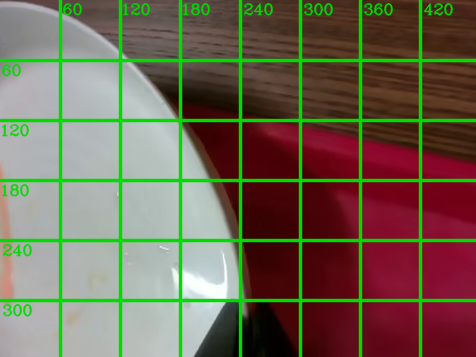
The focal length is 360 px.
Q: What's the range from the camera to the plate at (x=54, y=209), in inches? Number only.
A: 5.3
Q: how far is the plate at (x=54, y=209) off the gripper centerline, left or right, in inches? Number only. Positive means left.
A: 2.9
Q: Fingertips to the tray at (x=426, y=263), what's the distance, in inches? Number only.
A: 2.1
